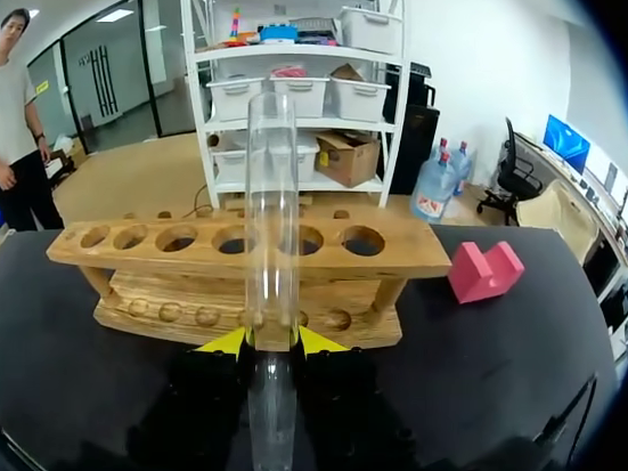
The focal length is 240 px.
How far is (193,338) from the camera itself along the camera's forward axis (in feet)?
0.459

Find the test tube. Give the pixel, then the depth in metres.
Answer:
(271, 204), 0.092 metres

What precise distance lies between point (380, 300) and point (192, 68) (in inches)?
52.61

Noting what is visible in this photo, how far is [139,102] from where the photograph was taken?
7.381 feet

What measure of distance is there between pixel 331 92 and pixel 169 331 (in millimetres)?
1403

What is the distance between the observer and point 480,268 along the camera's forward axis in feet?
0.561

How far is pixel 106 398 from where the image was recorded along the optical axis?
3.60 inches

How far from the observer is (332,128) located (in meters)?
1.512

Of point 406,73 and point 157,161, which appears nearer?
point 406,73

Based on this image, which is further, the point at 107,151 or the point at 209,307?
the point at 107,151

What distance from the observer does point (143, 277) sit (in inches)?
6.37

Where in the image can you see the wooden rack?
(147, 276)

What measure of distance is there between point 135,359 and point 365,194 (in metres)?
1.735

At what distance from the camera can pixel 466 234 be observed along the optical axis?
0.887ft

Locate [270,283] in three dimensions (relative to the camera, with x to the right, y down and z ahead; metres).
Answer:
(-0.016, 0.018, 0.088)

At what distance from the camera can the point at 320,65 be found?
133.5cm

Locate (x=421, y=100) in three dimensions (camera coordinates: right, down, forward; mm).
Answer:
(788, -938, 1390)

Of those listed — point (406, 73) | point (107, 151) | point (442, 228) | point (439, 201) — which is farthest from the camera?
point (107, 151)

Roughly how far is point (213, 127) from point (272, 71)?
446mm
